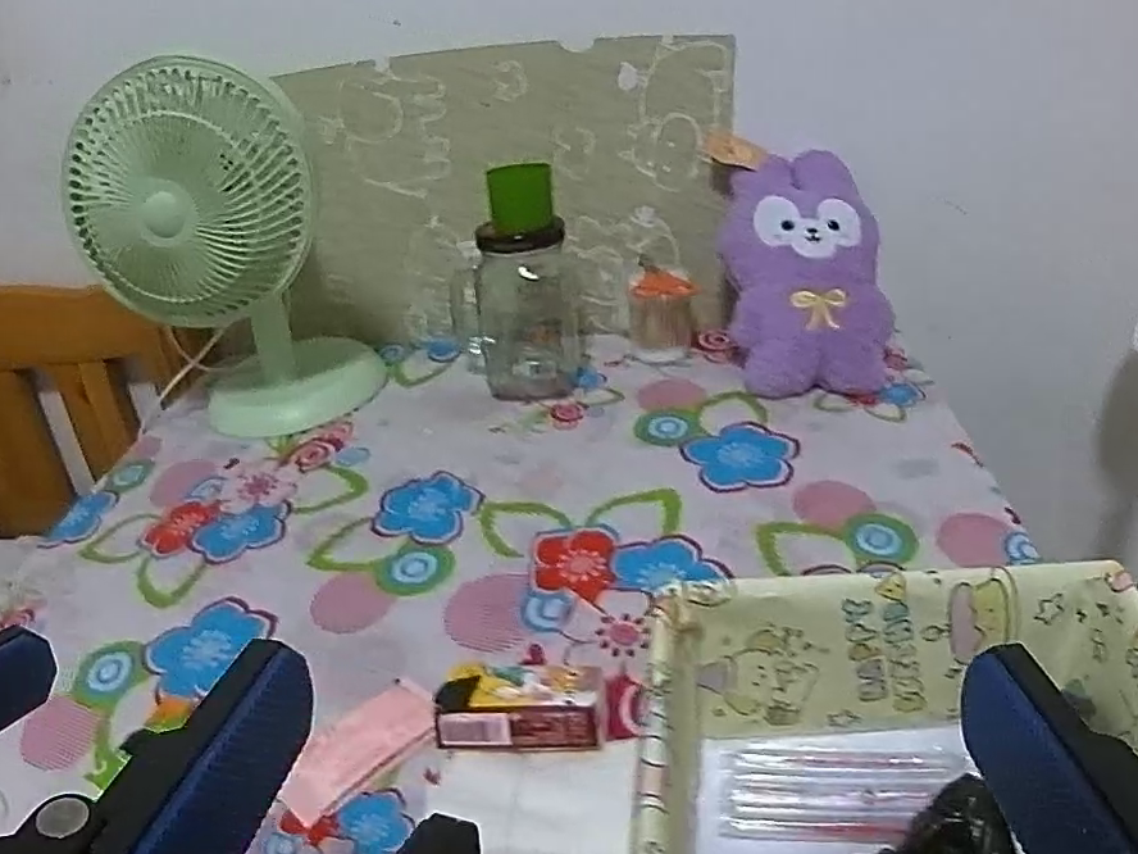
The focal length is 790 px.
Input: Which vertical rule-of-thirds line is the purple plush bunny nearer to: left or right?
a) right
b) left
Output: a
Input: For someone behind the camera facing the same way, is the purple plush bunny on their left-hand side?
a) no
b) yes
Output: a
